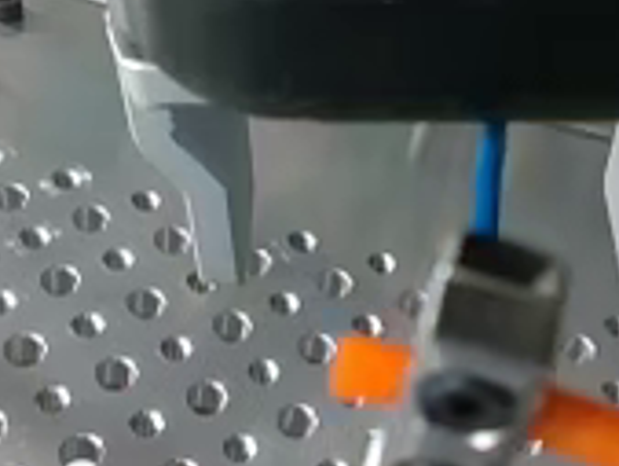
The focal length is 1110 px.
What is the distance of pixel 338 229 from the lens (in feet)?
0.918

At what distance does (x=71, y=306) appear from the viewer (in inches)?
9.91

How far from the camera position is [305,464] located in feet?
0.772

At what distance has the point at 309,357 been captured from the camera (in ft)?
0.849

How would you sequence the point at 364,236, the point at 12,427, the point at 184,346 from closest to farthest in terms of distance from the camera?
the point at 12,427
the point at 184,346
the point at 364,236

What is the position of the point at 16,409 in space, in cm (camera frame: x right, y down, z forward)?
(-6.0, 3.6, 23.4)

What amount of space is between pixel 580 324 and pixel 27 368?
0.427ft

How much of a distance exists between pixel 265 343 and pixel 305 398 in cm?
1.6

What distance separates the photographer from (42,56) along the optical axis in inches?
11.99

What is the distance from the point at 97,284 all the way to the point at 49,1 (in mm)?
103

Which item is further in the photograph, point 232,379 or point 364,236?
point 364,236

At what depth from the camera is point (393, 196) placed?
291 millimetres

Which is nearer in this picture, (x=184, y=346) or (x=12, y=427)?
(x=12, y=427)

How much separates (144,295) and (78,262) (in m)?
0.017

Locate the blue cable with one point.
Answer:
(488, 177)

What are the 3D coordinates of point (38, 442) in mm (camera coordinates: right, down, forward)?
(-55, 42, 230)

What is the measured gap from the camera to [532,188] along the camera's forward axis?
300 mm

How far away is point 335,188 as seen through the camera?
28.9 cm
